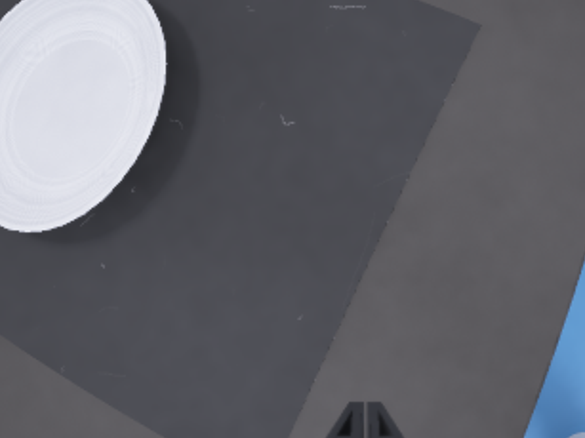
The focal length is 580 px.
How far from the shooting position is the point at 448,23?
0.269 metres

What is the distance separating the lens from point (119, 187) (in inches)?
11.71

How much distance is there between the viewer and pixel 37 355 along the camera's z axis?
0.980 feet

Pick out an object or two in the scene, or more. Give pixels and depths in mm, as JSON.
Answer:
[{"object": "plate", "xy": [60, 101], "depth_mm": 310}]

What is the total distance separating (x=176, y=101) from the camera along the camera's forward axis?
11.66 inches

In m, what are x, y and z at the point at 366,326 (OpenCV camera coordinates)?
(0.034, 0.049, 0.260)

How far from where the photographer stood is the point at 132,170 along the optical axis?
11.69 inches

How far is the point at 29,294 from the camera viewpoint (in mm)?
304

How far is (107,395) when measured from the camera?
0.285 metres

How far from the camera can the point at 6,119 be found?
316 millimetres

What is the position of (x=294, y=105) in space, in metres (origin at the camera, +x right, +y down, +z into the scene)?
(0.000, -0.055, 0.281)
